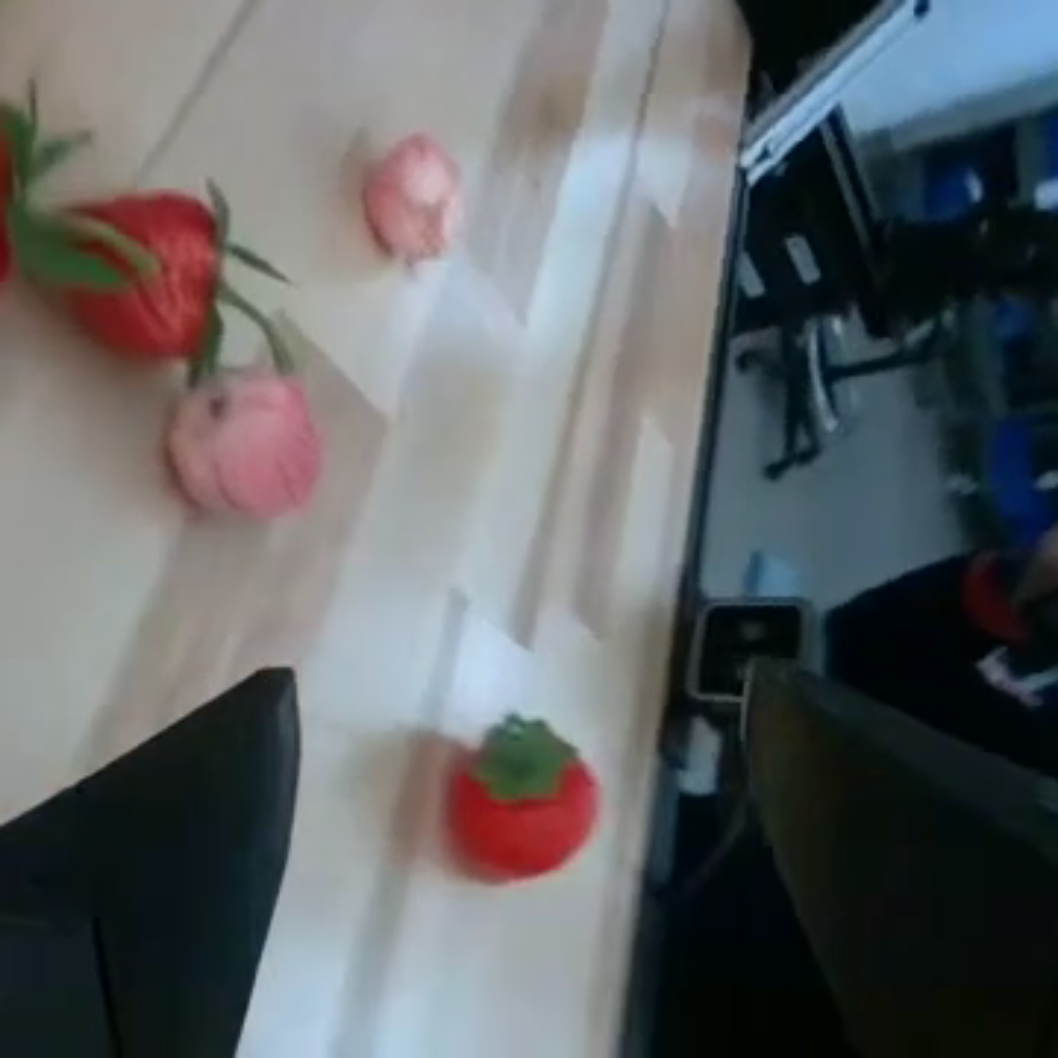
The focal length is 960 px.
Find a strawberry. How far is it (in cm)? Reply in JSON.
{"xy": [521, 794], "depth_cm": 24.7}
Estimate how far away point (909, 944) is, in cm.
7.5
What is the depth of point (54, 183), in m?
0.185
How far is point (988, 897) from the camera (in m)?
0.066
